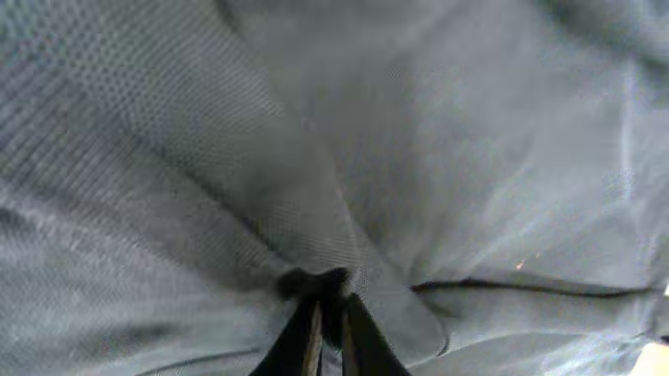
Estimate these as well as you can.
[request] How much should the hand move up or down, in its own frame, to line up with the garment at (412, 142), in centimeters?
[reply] 2.9 cm up
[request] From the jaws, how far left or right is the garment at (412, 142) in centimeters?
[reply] 3.2 cm right
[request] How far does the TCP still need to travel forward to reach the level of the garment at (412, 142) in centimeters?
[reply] 6.1 cm
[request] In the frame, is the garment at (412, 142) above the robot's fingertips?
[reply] yes
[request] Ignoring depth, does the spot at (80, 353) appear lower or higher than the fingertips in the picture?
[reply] lower
